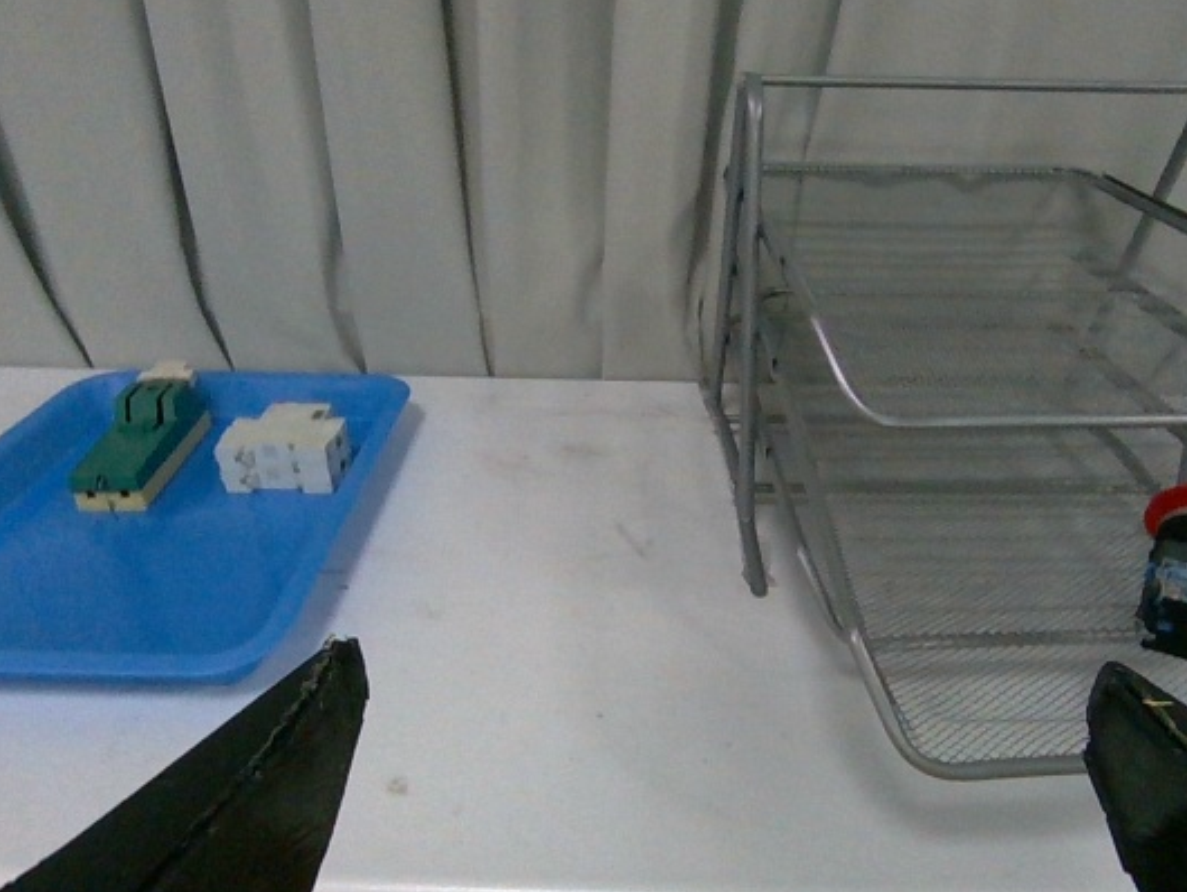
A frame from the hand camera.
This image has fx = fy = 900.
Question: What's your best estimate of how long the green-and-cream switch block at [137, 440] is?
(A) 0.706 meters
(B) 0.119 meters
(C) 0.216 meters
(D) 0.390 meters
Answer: B

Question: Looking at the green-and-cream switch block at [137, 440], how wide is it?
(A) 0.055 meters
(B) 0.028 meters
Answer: A

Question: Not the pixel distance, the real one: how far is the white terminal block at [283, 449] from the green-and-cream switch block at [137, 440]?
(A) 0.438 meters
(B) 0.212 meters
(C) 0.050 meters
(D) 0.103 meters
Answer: D

